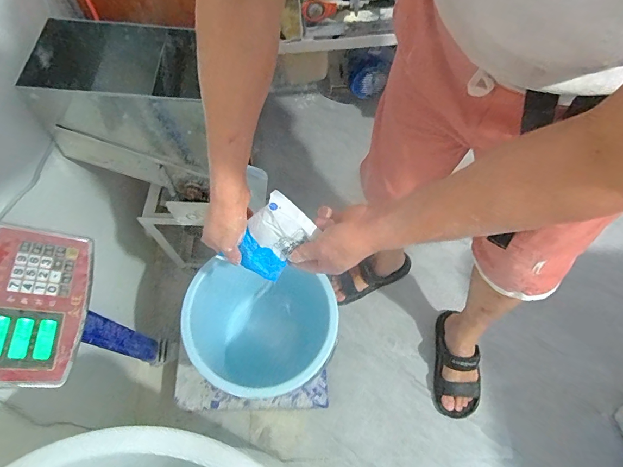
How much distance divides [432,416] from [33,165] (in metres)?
1.135

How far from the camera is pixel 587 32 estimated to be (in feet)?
0.757

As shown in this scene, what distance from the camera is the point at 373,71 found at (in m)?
1.324

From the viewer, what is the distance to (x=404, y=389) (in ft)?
3.548

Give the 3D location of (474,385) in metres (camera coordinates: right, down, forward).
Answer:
(0.419, 0.396, 1.023)

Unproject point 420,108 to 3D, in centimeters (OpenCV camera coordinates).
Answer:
(16.2, -18.9, 58.4)

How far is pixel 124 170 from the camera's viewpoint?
773 millimetres

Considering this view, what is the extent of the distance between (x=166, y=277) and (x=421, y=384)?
0.840 meters

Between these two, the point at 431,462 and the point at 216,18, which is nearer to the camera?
the point at 216,18

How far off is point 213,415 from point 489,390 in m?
0.778

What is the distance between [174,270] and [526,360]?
1.088m

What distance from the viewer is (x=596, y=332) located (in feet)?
3.782

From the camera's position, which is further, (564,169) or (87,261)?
(87,261)

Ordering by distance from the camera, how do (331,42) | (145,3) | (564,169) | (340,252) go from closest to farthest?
(564,169)
(340,252)
(145,3)
(331,42)

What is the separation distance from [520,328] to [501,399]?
21.6 centimetres

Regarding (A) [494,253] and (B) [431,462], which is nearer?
(A) [494,253]

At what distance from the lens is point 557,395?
1.086 meters

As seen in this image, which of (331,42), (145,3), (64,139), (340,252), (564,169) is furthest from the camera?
(331,42)

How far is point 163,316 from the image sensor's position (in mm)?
1165

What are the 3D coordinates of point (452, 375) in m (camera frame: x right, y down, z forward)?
(0.362, 0.370, 1.016)

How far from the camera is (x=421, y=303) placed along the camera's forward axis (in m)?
1.235

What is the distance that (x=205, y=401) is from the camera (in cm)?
96.6

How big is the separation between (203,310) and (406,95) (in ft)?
1.914
